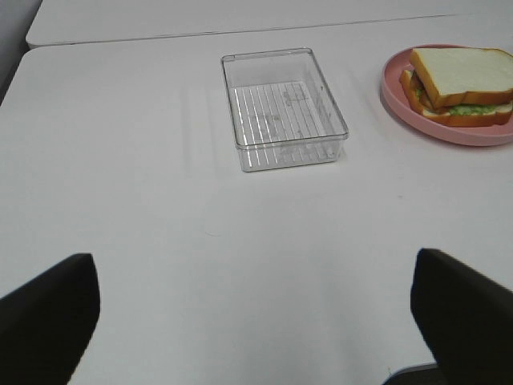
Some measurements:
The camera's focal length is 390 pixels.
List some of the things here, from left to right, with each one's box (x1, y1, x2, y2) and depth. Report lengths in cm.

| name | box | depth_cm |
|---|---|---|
| pink plate | [381, 47, 513, 146] | 57.2 |
| sandwich | [399, 47, 513, 127] | 50.3 |

